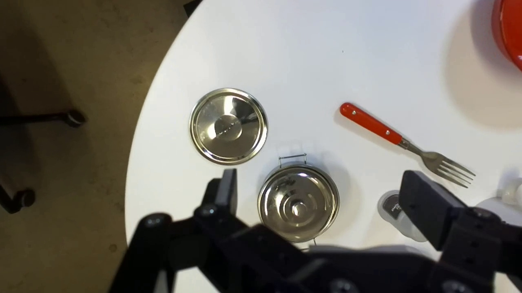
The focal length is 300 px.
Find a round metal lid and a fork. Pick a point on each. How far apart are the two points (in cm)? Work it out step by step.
Round metal lid: pixel (298, 202), depth ≈ 36.3 cm
Fork: pixel (445, 167), depth ≈ 38.9 cm
Offset across the image ≈ 19.8 cm
Depth offset = 38.9 - 36.3 = 2.6 cm
Straight-line distance = sqrt(offset across the image^2 + depth offset^2) = sqrt(19.8^2 + 2.6^2) = 20.0 cm
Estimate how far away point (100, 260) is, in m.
1.479
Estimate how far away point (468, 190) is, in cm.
39.5
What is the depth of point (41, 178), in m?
1.389
